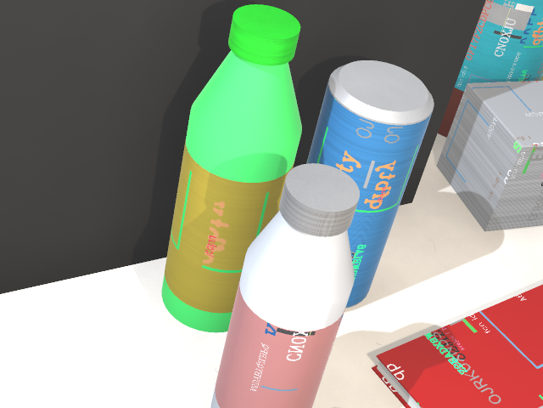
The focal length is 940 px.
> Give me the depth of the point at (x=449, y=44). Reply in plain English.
It's 534 mm away.
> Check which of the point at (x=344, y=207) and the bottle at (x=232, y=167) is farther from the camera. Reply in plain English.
The bottle at (x=232, y=167), I'd say.
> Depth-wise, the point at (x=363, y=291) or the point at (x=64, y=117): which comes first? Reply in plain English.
Looks like the point at (x=64, y=117).
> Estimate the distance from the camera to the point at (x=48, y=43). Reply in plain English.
It's about 407 mm away.
